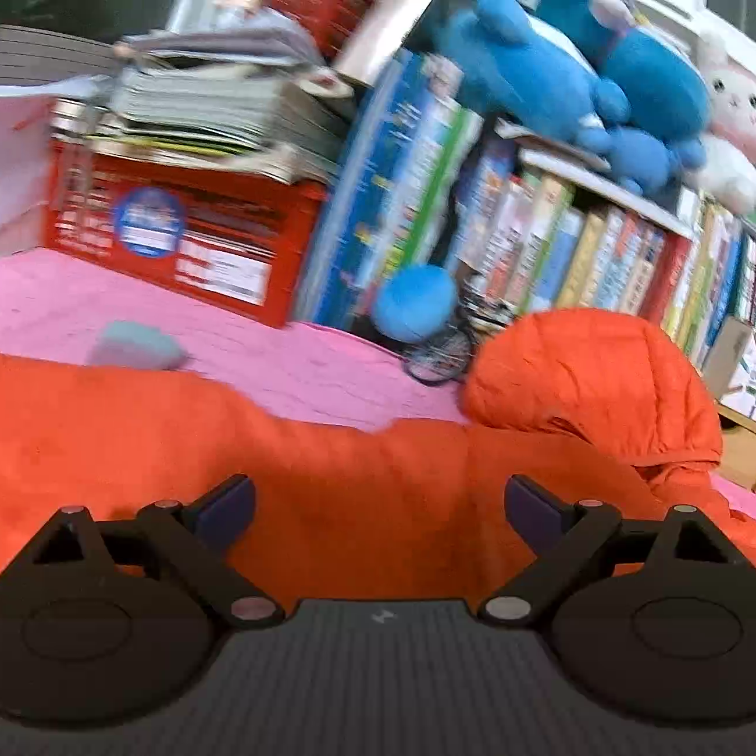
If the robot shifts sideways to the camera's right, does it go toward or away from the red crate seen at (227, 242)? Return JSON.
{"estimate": "away from"}
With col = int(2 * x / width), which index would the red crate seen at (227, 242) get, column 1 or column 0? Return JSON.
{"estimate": "column 0"}
